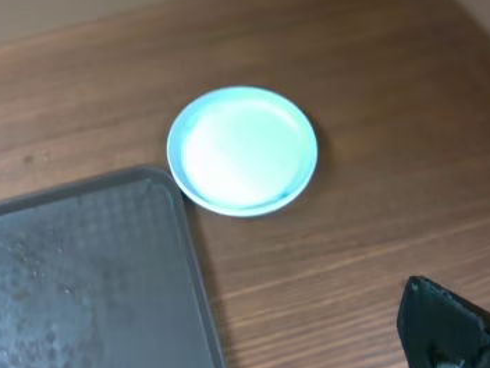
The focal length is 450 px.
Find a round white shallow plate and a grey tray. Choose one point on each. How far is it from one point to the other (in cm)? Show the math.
Round white shallow plate: at (240, 137), depth ≈ 59.8 cm
Grey tray: at (70, 257), depth ≈ 53.5 cm
Gap in the image plane ≈ 25.2 cm
Depth gap = 59.8 - 53.5 = 6.3 cm
Straight-line distance = √(gap in the image plane² + depth gap²) = √(25.2² + 6.3²) = 26.0 cm
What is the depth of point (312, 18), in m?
0.73
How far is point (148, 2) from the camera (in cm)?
78.3
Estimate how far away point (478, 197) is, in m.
0.52
